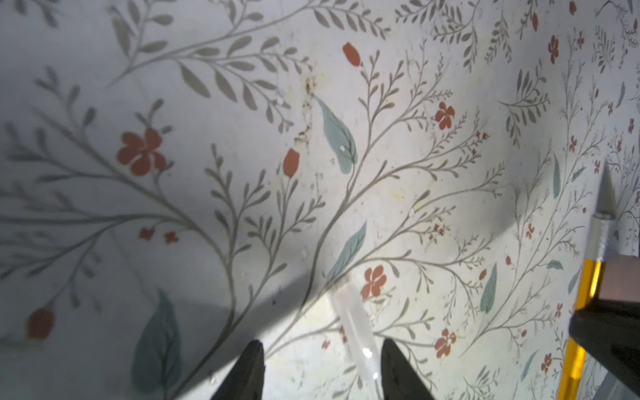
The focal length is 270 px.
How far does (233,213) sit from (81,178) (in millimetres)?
42

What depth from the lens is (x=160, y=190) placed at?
82 mm

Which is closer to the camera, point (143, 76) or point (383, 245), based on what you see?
point (143, 76)

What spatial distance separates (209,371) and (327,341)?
1.95 inches

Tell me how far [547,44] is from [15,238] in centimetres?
28.9

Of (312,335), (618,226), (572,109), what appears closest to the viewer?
(312,335)

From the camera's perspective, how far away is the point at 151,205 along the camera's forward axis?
0.081 metres

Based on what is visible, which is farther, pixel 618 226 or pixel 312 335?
pixel 618 226

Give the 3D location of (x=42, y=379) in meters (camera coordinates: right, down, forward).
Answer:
(-0.076, 0.046, 0.072)

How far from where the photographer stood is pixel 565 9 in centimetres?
19.5

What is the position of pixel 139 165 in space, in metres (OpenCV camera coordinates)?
(-0.054, -0.010, 0.078)

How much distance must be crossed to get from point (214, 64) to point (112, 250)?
0.062 meters

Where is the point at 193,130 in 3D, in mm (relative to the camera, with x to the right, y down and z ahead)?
(-40, -21, 85)

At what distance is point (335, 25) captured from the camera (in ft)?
0.347

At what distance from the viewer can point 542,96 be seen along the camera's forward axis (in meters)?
0.191

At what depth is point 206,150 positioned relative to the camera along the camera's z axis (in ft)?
0.285

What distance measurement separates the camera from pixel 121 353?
8.0cm

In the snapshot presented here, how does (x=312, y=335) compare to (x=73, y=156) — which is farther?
(x=312, y=335)

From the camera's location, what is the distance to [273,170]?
9.9cm

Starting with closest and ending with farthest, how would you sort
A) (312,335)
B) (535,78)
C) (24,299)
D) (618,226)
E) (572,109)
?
1. (24,299)
2. (312,335)
3. (535,78)
4. (572,109)
5. (618,226)

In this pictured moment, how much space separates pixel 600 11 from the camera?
0.224m

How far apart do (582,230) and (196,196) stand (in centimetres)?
33.5

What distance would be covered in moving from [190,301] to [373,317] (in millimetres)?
85
